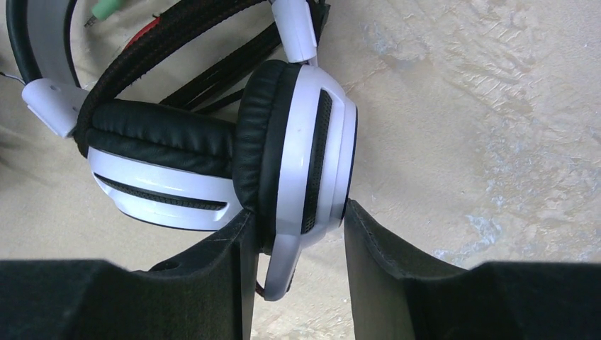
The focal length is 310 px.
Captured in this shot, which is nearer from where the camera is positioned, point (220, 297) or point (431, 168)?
point (220, 297)

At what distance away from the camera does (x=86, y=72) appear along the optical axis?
21.0 centimetres

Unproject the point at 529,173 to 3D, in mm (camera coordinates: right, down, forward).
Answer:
(159, -1, 216)

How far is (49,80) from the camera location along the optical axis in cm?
15.5

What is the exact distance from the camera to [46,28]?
0.17m

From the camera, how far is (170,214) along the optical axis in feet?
0.44

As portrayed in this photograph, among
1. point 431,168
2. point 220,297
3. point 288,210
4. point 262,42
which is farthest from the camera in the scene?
point 431,168

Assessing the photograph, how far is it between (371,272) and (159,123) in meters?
0.10

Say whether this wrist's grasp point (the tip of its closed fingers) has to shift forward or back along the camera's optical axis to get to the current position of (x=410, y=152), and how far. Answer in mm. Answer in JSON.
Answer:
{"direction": "forward", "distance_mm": 66}

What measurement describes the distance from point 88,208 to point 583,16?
0.37 m

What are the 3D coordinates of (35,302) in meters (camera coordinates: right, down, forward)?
(-0.028, 0.013, 0.031)

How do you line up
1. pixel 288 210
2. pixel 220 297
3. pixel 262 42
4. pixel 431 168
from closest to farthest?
pixel 220 297 → pixel 288 210 → pixel 262 42 → pixel 431 168

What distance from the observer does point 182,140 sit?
0.13 metres

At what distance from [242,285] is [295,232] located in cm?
3.7

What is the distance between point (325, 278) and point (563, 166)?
190 mm

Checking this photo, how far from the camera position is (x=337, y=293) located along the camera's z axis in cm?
24.9

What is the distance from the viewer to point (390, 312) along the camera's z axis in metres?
0.07

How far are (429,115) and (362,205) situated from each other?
78 mm

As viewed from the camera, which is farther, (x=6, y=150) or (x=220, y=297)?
(x=6, y=150)

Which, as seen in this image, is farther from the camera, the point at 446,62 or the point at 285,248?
the point at 446,62

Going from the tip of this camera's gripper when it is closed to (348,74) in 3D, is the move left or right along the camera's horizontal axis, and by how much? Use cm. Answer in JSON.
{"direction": "right", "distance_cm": 2.9}

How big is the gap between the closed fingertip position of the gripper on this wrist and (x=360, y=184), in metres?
0.09

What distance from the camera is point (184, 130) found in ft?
0.41

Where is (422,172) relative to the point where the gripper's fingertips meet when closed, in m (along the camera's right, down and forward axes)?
(0.084, -0.017, 0.069)

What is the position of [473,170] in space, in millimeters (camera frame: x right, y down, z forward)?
(119, -3, 217)

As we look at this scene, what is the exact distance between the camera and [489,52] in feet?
0.64

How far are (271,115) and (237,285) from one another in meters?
0.07
